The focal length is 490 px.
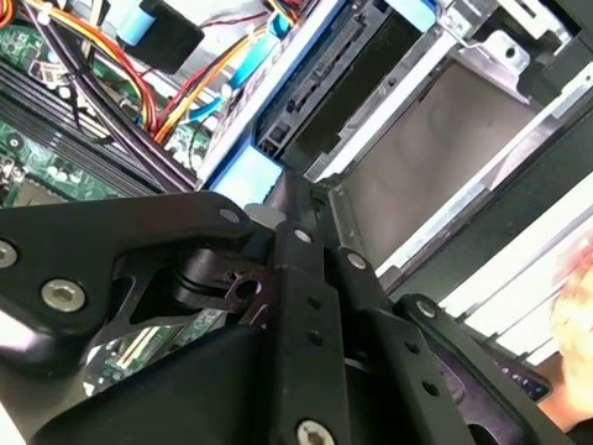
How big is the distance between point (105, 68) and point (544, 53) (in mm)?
242

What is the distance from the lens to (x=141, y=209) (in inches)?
3.81

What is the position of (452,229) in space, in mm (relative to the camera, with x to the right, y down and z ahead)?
(58, 3, 185)

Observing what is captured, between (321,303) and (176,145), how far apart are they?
25.5 cm

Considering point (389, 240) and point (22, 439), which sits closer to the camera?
point (22, 439)

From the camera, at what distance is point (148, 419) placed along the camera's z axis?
0.202ft

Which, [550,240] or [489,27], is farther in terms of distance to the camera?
[550,240]

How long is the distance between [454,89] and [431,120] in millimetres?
20

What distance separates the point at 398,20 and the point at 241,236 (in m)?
0.10

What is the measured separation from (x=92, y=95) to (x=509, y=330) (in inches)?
15.18

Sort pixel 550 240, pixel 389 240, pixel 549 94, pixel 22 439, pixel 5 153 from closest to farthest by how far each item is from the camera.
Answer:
pixel 22 439 < pixel 549 94 < pixel 389 240 < pixel 5 153 < pixel 550 240

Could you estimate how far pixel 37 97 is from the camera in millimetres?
299

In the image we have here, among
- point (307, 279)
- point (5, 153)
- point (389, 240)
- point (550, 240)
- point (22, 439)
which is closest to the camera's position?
point (22, 439)

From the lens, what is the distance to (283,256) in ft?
0.35

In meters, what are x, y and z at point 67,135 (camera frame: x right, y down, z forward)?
(-0.151, -0.058, 0.313)

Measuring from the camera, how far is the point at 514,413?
0.10 meters

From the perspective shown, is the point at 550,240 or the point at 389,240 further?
the point at 550,240

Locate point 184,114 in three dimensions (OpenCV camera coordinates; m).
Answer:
(-0.061, -0.059, 0.265)

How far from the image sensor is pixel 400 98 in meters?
0.18

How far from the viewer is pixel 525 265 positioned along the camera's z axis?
0.41 meters

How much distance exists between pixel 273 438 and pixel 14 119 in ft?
1.04

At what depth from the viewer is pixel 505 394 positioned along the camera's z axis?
3.97 inches

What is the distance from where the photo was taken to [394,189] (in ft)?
0.92
